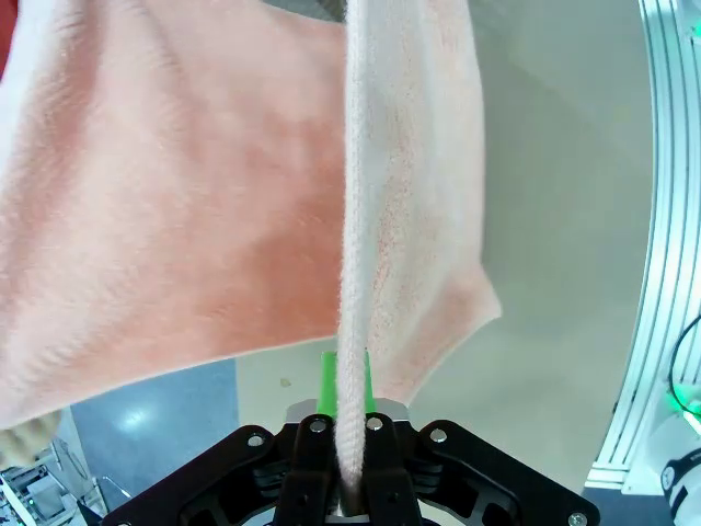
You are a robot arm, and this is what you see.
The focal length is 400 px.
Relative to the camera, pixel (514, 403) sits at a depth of 0.489m.
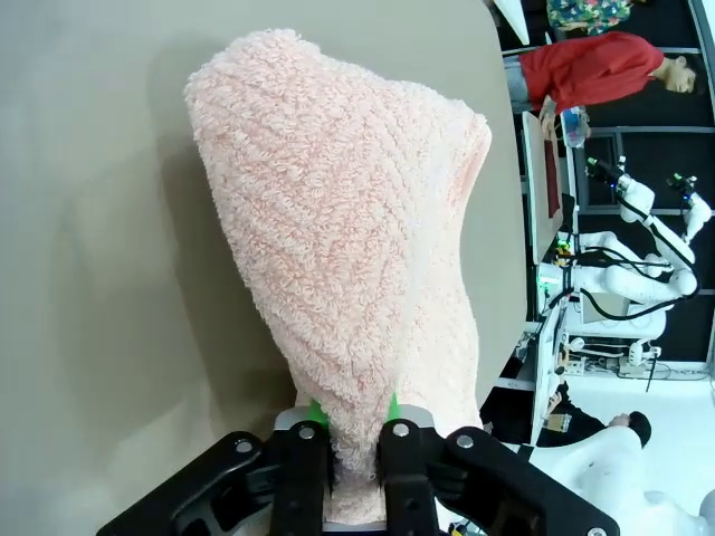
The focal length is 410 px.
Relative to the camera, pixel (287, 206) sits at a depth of 0.104m.
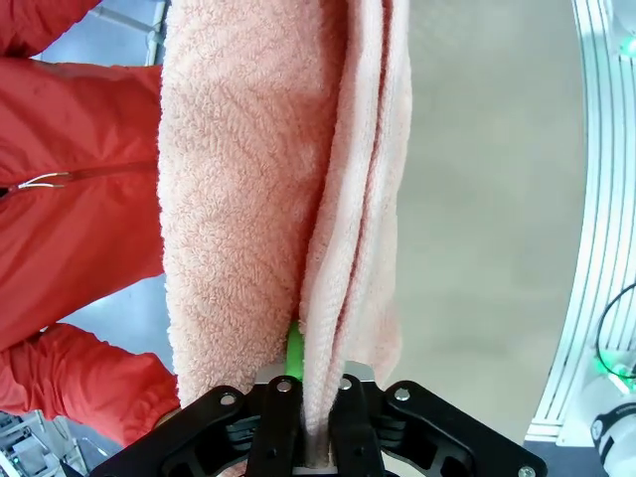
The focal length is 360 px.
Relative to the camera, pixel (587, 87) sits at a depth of 0.503m.
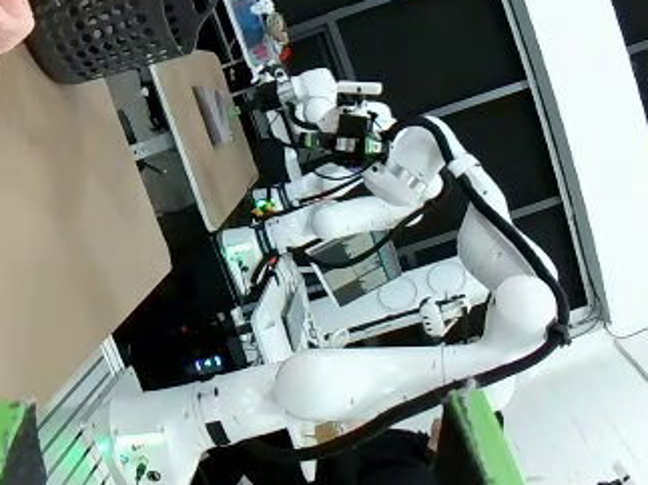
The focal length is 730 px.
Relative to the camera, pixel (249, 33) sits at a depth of 4.211m.
